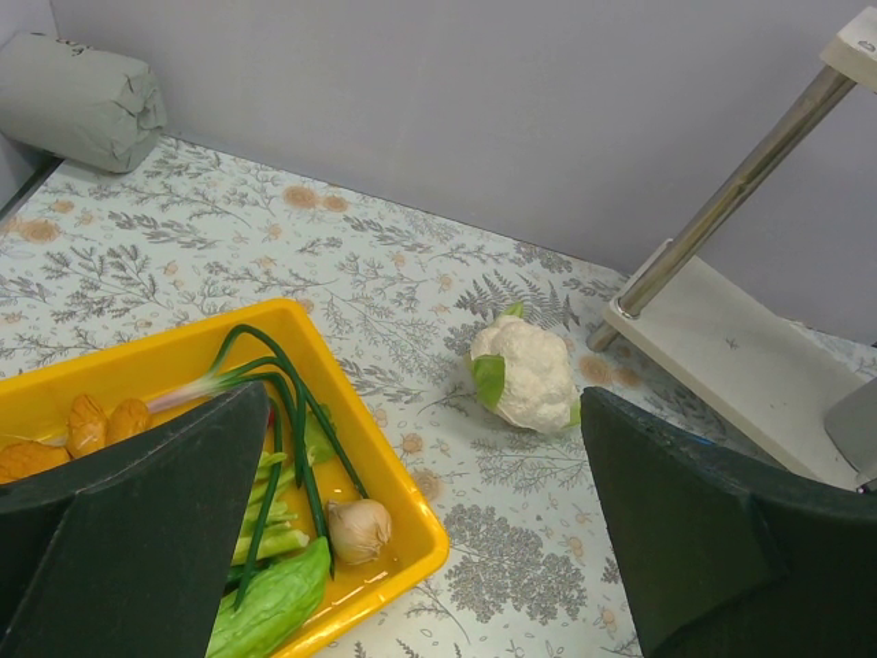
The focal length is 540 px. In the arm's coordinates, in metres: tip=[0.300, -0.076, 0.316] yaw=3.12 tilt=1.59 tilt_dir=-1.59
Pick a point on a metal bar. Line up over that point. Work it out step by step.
Metal bar: pixel (829, 85)
Where the gripper would land: (295, 613)
Gap right in the picture ≈ 0.278 m
Gap up in the picture ≈ 0.291 m
Picture right, in the arm's axes = (cos(yaw), sin(yaw)) = (cos(3.12), sin(3.12)) = (-1.000, 0.022)
Picture up, in the arm's axes = (-sin(yaw), cos(yaw)) = (-0.022, -1.000)
Move = gap right * picture right + gap up * picture up = 0.278 * (-1.000, 0.022) + 0.291 * (-0.022, -1.000) = (-0.284, -0.285) m
New position = tip + move = (0.300, -0.076) + (-0.284, -0.285) = (0.016, -0.361) m
Length of the move = sqrt((-0.284)^2 + (-0.285)^2) = 0.402 m
Lined up before the move (within 0.02 m)? 0.402 >= 0.02, so no
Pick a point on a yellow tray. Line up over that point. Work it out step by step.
Yellow tray: pixel (144, 369)
Where the gripper would land: (295, 613)
Gap right in the picture ≈ -0.137 m
Gap up in the picture ≈ 0.152 m
Picture right, in the arm's axes = (cos(yaw), sin(yaw)) = (cos(3.12), sin(3.12)) = (-1.000, 0.022)
Picture up, in the arm's axes = (-sin(yaw), cos(yaw)) = (-0.022, -1.000)
Move = gap right * picture right + gap up * picture up = -0.137 * (-1.000, 0.022) + 0.152 * (-0.022, -1.000) = (0.134, -0.155) m
New position = tip + move = (0.300, -0.076) + (0.134, -0.155) = (0.434, -0.231) m
Length of the move = sqrt(0.134^2 + (-0.155)^2) = 0.205 m
Lined up before the move (within 0.02 m)? 0.205 >= 0.02, so no
